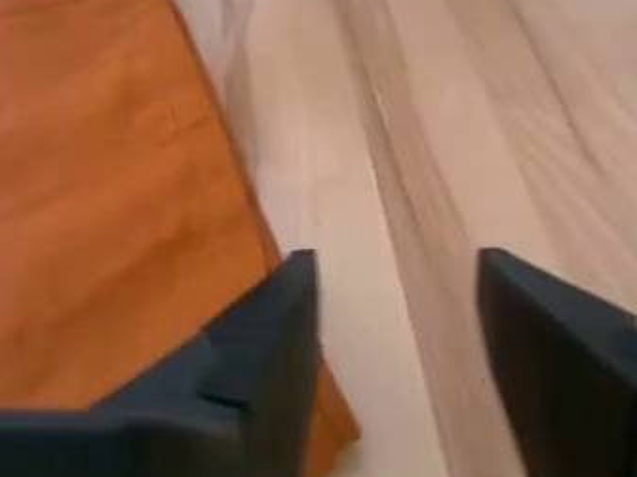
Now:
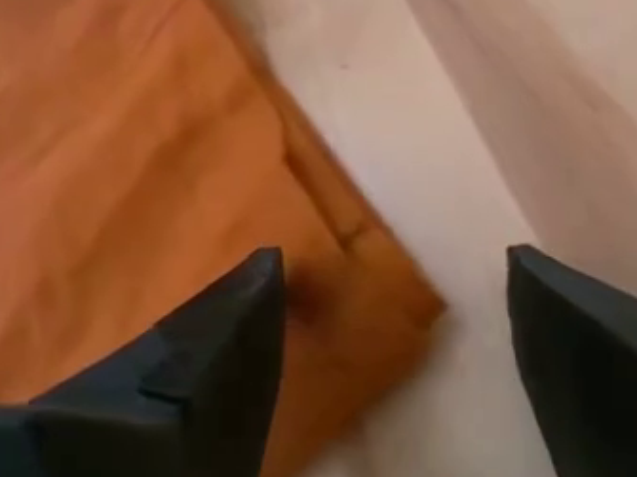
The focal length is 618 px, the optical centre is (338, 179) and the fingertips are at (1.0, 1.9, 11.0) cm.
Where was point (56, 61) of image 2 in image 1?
[64, 123]
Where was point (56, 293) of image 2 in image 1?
[29, 338]
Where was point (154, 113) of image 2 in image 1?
[157, 210]
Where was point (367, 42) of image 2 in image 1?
[339, 209]
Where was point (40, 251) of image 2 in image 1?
[23, 296]
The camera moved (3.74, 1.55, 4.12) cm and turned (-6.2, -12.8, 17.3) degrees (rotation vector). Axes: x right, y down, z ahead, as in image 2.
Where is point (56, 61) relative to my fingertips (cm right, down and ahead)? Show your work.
Match in image 1: (64, 123)
Lens distortion: small
With the camera's turn undone = (64, 123) rotated by (6.2, 12.8, -17.3) degrees = (200, 121)
Parallax in x = 200 - 56 = 144 px
Pixels from centre = 200 - 338 = -138 px
Depth = (focal length · move right - pixels from centre · move ahead) / parallax = (618 · 3.74 - (-138) · 4.12) / 144 = (2311.32 - (-568.56)) / 144 = 2879.88 / 144 = 20.0 cm
Right of the camera = (x - centre x) · depth / focal length = (56 - 338) · 20.0 / 618 = -9.1 cm
Down from the camera = (y - centre y) · depth / focal length = (61 - 179) · 20.0 / 618 = -3.8 cm
From the fingertips = (right, down, depth) - fingertips = (-9.1, -3.8, 20.0) - (1.0, 1.9, 11.0) = (-10.1, -5.7, 9.0) cm
Between the fingers? no
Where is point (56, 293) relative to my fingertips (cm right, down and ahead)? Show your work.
Match in image 1: (29, 338)
Lens distortion: small
With the camera's turn undone = (29, 338) rotated by (6.2, 12.8, -17.3) degrees = (235, 317)
Parallax in x = 235 - 56 = 179 px
Pixels from centre = 235 - 338 = -103 px
Depth = (focal length · move right - pixels from centre · move ahead) / parallax = (618 · 3.74 - (-103) · 4.12) / 179 = (2311.32 - (-424.36)) / 179 = 2735.68 / 179 = 15.3 cm
Right of the camera = (x - centre x) · depth / focal length = (56 - 338) · 15.3 / 618 = -7.0 cm
Down from the camera = (y - centre y) · depth / focal length = (293 - 179) · 15.3 / 618 = 2.8 cm
From the fingertips = (right, down, depth) - fingertips = (-7.0, 2.8, 15.3) - (1.0, 1.9, 11.0) = (-8.0, 0.9, 4.3) cm
Between the fingers? no
